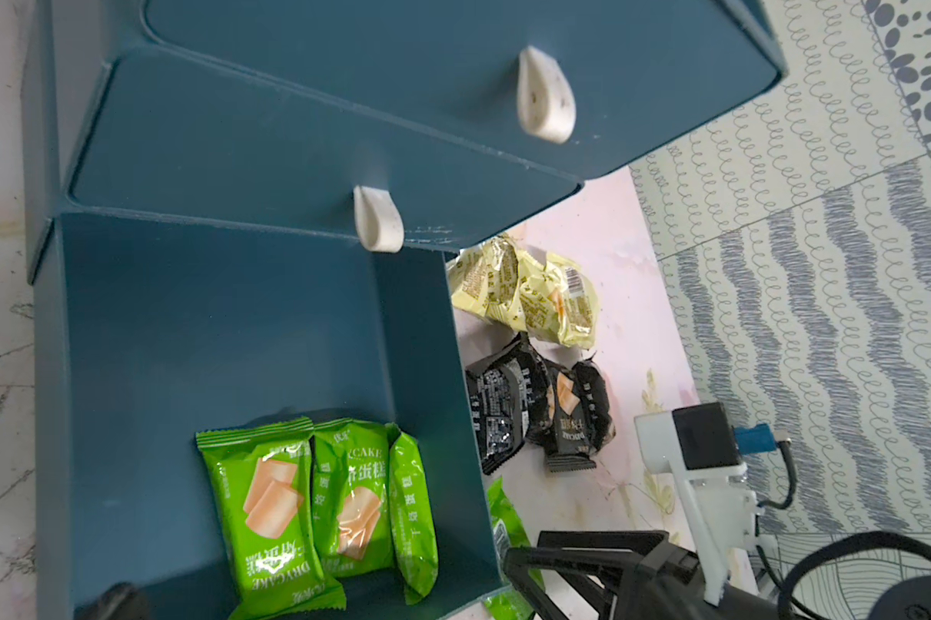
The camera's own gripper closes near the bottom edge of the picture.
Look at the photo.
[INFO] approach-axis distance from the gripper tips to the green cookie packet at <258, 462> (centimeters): 12
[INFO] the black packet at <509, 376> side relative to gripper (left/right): right
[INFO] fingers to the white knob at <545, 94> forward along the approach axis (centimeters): 8
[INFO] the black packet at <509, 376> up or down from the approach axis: down
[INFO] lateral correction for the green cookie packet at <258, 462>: left
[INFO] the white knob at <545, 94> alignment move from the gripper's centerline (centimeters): 4 to the right / 8 up
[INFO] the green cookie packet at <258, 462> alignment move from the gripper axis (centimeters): 6 to the left / 7 down
